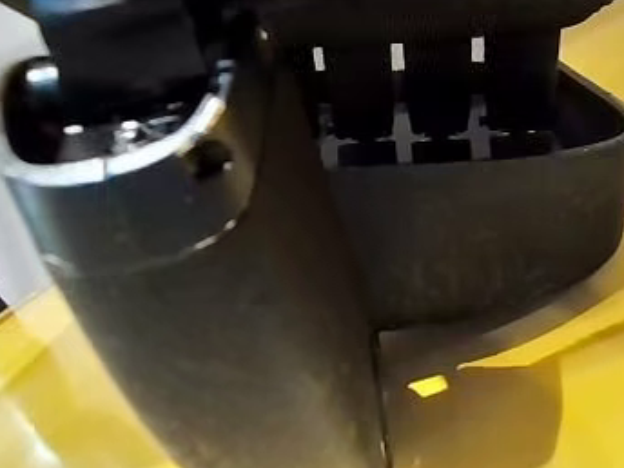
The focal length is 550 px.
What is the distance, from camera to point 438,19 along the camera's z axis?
64mm

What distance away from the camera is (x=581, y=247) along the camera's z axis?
87mm

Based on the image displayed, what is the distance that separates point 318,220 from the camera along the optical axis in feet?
0.21

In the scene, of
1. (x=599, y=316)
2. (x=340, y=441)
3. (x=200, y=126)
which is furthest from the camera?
(x=599, y=316)

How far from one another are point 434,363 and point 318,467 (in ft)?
0.16

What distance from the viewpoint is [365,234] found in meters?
0.08

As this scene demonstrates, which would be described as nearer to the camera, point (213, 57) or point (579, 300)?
point (213, 57)

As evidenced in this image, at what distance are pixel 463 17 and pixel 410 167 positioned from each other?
24 millimetres

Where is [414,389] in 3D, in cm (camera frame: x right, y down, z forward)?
(2.1, 3.1, 11.3)

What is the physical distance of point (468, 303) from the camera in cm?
9.1

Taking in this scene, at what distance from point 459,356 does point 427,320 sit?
0.03m

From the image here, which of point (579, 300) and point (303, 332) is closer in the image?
point (303, 332)

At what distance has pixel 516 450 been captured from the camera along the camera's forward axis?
9.3cm

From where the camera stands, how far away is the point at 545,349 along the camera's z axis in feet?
0.34

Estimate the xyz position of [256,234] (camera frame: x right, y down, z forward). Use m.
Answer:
(-0.005, 0.000, 0.054)

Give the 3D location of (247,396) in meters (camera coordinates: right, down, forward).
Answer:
(-0.007, 0.018, 0.065)

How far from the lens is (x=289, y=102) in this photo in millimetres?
62

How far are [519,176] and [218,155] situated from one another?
52mm

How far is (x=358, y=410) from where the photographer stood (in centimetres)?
7.3

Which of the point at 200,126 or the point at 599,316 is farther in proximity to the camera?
the point at 599,316

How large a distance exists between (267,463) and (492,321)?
6.3 centimetres

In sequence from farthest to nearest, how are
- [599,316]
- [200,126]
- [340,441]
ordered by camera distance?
[599,316]
[340,441]
[200,126]
